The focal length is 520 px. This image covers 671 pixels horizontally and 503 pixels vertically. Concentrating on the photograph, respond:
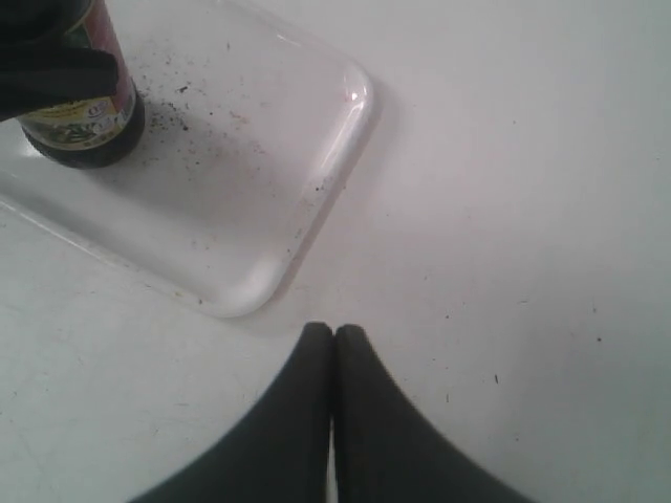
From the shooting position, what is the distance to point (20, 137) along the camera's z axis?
32.2 cm

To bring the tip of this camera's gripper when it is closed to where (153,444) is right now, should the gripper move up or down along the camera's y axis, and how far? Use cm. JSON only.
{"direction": "down", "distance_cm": 8.8}

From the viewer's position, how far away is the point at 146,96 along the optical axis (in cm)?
33.9

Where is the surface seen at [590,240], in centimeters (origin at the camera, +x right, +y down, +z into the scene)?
(17.6, 0.7, 35.8)

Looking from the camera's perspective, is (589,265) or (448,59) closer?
(589,265)

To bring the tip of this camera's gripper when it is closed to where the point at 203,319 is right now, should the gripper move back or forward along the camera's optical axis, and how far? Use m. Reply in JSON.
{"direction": "forward", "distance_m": 0.192}

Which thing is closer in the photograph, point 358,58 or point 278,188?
point 278,188

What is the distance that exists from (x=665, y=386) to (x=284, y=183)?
0.28 m

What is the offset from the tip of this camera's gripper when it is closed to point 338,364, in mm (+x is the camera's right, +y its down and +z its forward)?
(1, -7, -23)

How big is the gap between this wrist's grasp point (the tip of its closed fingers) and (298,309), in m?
0.20

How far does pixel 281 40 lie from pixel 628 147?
262 mm

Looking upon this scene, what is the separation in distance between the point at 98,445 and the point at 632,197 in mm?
380

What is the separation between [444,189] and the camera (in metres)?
0.35

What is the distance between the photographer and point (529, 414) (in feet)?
1.06

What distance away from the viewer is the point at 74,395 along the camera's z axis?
0.959ft

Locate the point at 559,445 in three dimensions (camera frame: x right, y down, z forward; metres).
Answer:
(0.139, 0.133, 0.321)

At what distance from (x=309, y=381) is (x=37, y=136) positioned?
241 millimetres

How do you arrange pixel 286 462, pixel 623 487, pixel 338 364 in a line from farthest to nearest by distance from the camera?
pixel 623 487, pixel 338 364, pixel 286 462

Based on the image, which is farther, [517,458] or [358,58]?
[358,58]

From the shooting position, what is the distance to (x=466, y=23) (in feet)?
1.28

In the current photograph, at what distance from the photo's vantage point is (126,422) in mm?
292

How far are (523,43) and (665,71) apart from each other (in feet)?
0.38

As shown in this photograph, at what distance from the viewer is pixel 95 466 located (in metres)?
0.28

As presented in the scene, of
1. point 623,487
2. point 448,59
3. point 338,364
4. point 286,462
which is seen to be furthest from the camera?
point 448,59

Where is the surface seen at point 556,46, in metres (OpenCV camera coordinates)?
(0.168, -0.139, 0.395)

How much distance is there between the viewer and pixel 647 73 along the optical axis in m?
0.40

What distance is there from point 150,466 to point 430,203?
0.760ft
